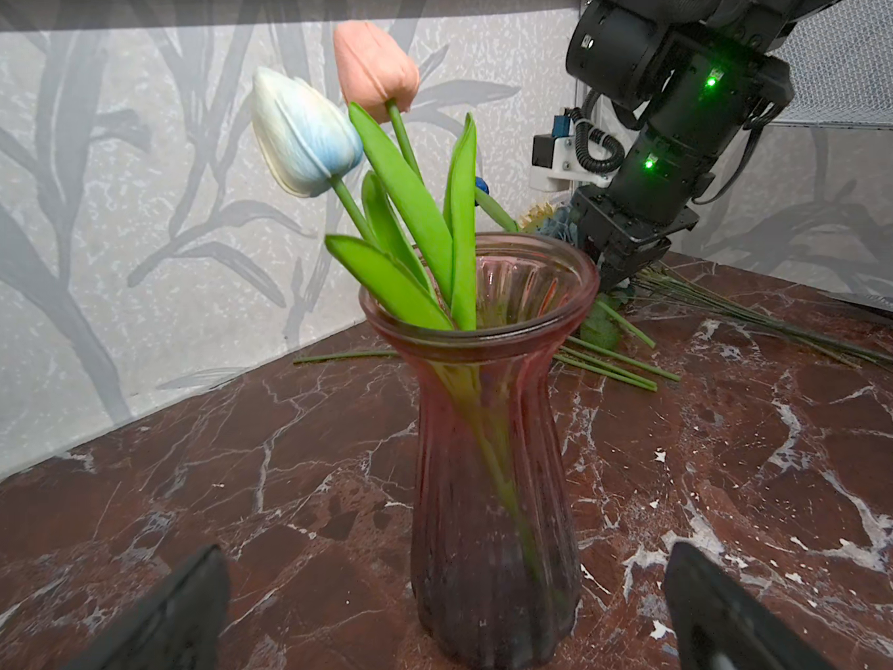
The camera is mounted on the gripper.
Which side of the frame, right or left, would you cut away to lose the blue tulip at (305, 135) while keeping the vase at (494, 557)? left
A cursor meant for the blue tulip at (305, 135) was placed on the vase by mistake. Which direction, as seen in this photo, corrects it: left or right? left
